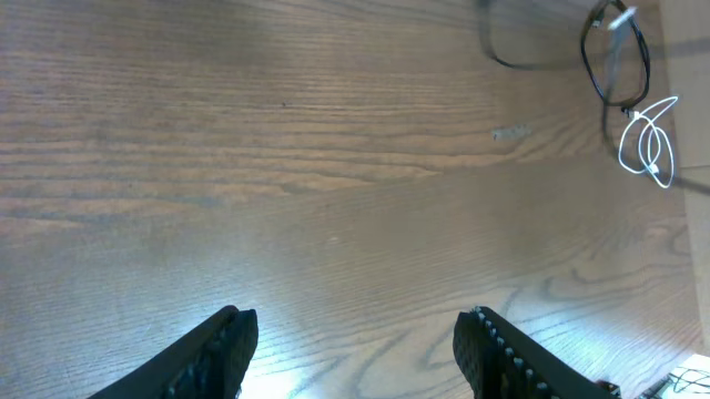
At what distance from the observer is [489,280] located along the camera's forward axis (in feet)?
1.613

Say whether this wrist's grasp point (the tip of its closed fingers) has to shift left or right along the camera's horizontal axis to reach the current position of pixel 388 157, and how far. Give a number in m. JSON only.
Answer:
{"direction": "right", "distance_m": 0.038}

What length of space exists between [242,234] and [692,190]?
907mm

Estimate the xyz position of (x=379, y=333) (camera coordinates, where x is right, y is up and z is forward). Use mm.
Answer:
(25, -153, 412)

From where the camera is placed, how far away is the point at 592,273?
1.965 ft

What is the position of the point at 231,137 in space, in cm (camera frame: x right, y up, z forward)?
(-12.2, 6.0, 34.7)

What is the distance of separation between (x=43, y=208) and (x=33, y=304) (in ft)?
0.242

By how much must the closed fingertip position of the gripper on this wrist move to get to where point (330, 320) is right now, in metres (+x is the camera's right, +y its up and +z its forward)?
(-0.029, -0.096, 0.290)

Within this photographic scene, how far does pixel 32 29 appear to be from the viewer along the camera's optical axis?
0.926 feet

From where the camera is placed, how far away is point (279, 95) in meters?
0.370

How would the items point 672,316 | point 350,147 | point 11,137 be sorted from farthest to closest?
1. point 672,316
2. point 350,147
3. point 11,137

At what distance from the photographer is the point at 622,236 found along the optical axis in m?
0.644

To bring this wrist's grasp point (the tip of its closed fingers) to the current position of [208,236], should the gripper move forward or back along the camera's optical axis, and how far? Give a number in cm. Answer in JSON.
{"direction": "forward", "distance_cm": 23.9}

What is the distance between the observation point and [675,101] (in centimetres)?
75.1

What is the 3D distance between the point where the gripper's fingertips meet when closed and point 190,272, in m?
0.278

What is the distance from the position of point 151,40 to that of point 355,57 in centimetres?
20.5

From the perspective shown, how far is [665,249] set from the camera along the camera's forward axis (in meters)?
0.709

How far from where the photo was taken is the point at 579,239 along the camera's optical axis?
0.586m

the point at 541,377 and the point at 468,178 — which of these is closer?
the point at 541,377

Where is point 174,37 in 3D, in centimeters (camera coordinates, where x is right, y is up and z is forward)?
(-16.8, 15.0, 32.8)

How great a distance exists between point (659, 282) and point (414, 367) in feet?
1.918

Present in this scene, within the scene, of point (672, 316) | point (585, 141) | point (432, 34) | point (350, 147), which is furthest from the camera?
point (672, 316)

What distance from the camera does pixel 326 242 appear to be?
15.23 inches

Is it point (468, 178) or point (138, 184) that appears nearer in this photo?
point (138, 184)

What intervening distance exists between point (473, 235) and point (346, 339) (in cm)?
21.6

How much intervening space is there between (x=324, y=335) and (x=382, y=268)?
0.097 m

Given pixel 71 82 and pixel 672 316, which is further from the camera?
pixel 672 316
